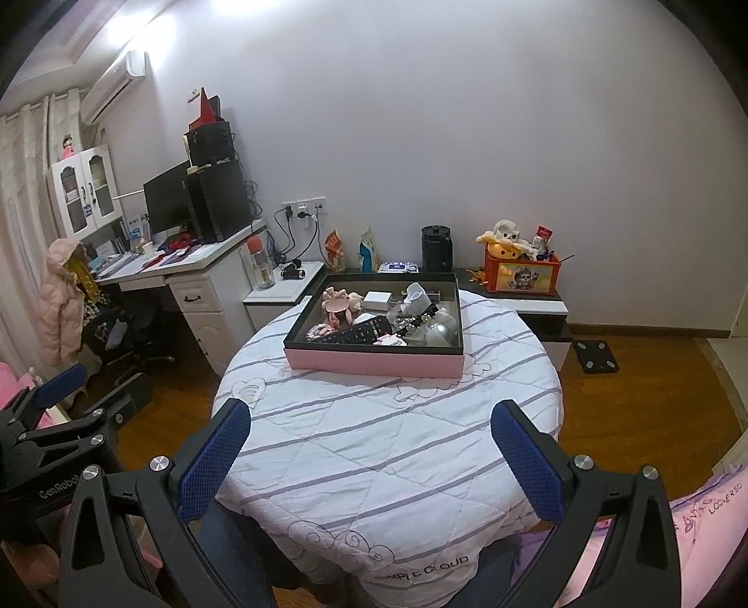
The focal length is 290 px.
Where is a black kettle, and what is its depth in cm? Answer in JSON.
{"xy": [435, 247], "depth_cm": 120.0}
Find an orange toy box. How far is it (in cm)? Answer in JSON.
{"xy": [521, 274], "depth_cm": 107.7}
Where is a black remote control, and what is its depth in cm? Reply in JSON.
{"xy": [357, 333], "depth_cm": 49.1}
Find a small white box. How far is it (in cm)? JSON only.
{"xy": [377, 299], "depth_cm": 57.9}
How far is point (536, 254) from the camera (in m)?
1.087
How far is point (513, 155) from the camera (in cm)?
100.5
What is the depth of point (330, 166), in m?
1.224
